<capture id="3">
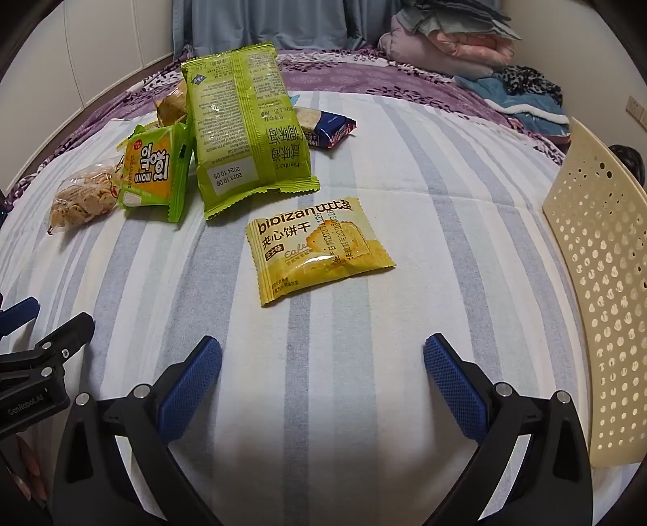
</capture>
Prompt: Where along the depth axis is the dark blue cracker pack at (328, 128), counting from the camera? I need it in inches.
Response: Approx. 7.6 inches

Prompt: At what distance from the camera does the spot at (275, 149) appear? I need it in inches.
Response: Approx. 5.6 inches

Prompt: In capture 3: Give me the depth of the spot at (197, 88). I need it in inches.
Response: Approx. 4.9 inches

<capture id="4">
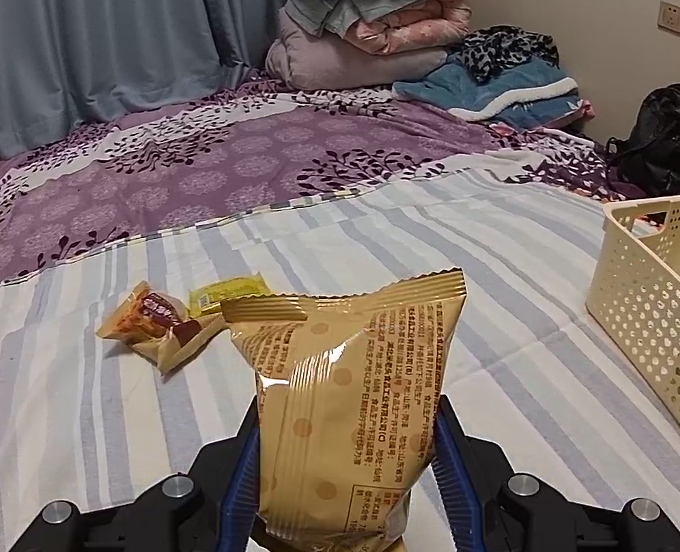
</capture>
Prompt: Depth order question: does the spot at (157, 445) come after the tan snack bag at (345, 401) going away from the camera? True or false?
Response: True

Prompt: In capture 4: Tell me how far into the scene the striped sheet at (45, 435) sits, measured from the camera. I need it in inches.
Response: Approx. 10.4 inches

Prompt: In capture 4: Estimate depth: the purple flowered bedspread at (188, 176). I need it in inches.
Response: Approx. 32.2 inches

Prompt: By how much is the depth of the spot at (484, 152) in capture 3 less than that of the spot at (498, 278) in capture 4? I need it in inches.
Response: 6.8 inches

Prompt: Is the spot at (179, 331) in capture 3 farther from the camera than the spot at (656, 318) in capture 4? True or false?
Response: False

